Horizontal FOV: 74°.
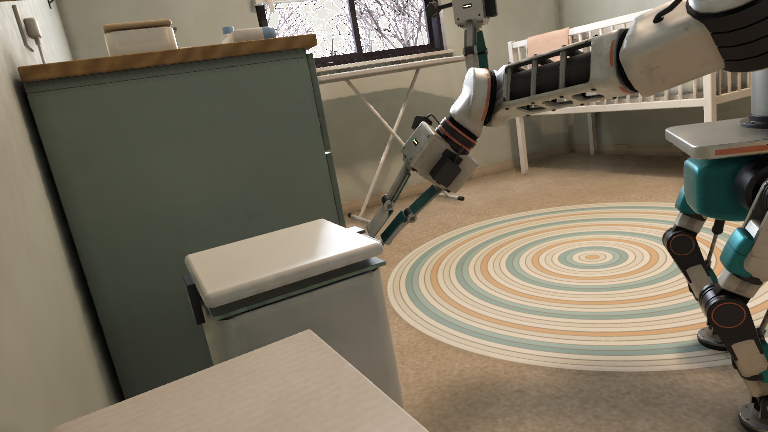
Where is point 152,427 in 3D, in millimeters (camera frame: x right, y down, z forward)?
(-180, 164, 397)

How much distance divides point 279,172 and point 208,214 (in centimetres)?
16.6

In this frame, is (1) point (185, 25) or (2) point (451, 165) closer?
(2) point (451, 165)

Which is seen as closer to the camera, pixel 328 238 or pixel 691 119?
pixel 328 238

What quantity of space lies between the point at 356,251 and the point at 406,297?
120.9 cm

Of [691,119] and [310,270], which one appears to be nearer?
[310,270]

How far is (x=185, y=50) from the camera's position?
3.115ft

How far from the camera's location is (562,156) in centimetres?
415.9

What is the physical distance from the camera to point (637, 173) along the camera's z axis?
3163 millimetres

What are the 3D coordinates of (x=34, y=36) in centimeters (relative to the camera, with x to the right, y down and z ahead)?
(-75.8, -38.9, 111.0)

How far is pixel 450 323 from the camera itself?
1.623 meters

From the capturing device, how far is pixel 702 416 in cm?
104.2

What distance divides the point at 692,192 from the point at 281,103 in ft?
2.814

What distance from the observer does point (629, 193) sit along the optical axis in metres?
2.752

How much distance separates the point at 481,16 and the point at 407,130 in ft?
8.418

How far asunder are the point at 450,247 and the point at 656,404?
4.330 ft

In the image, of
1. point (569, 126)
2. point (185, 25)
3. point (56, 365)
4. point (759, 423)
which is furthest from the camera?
point (569, 126)

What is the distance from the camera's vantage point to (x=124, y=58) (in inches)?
35.72

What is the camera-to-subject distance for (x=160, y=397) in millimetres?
440

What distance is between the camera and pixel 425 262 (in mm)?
2220

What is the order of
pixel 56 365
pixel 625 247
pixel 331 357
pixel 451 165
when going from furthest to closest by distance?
pixel 625 247
pixel 451 165
pixel 56 365
pixel 331 357

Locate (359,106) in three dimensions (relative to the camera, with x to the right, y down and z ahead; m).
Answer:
(-0.162, -0.724, 3.385)

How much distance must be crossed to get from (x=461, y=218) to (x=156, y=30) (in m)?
2.014
